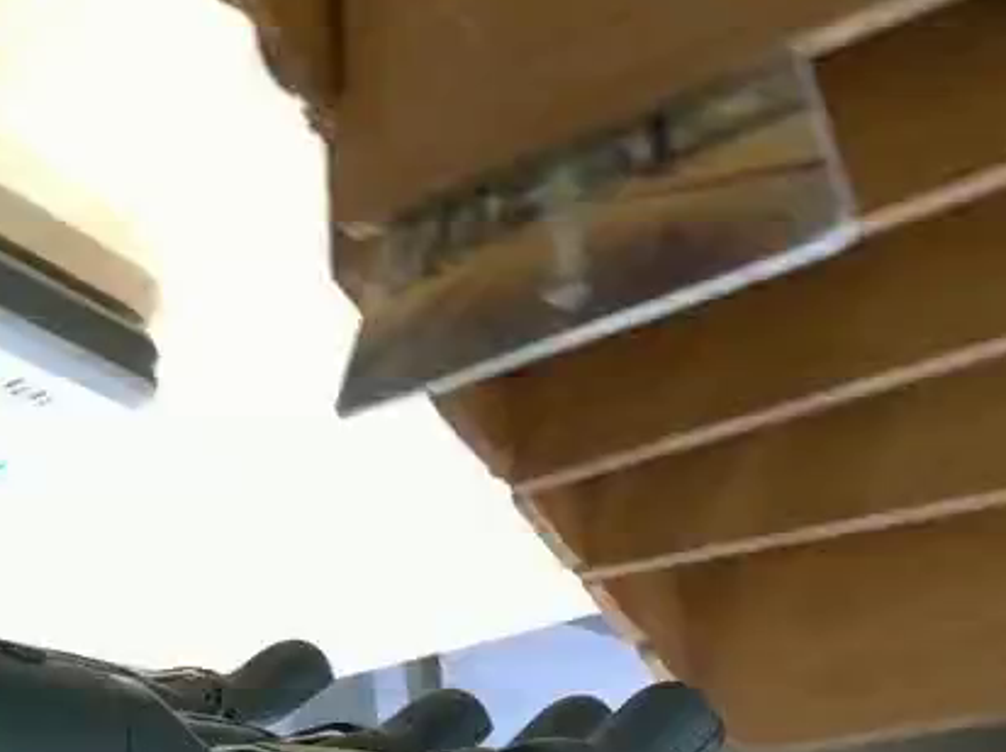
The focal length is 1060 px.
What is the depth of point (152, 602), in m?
0.56
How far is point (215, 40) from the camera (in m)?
0.21
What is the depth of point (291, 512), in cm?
46.2
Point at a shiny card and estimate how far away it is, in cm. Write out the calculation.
Pixel: (593, 234)
Edges: (361, 331), (832, 138)
Span in pixels = sqrt((832 - 361)**2 + (331 - 138)**2) = 509 px
True span ~ 5.4 cm
Depth = focal length * true span / span in pixels = 1060 * 5.4 / 509 = 11.2 cm
